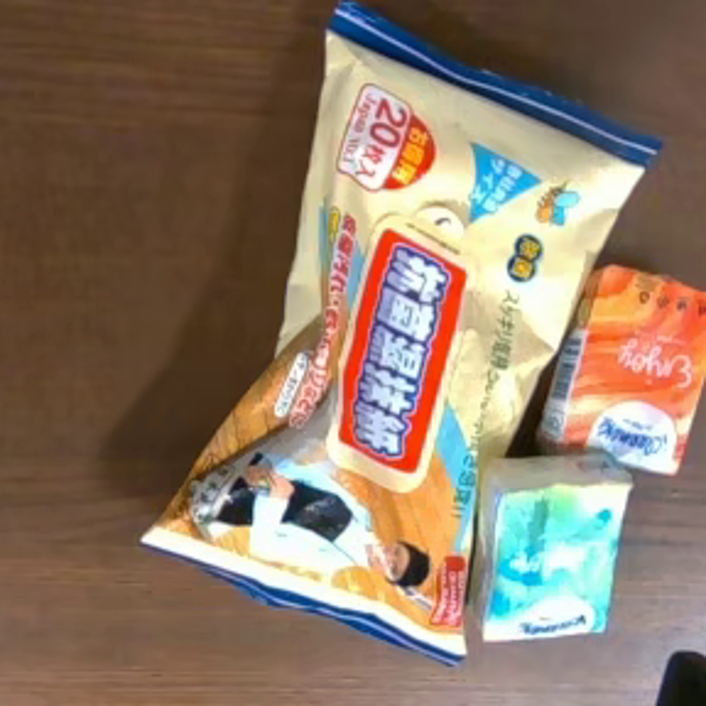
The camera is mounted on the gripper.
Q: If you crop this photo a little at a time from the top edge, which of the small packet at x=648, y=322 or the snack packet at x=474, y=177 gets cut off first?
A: The snack packet.
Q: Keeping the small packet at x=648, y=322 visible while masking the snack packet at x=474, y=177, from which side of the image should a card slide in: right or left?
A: Left.
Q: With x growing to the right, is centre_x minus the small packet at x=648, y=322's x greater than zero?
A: No.
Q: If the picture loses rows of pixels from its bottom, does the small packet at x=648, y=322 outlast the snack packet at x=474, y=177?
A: No.
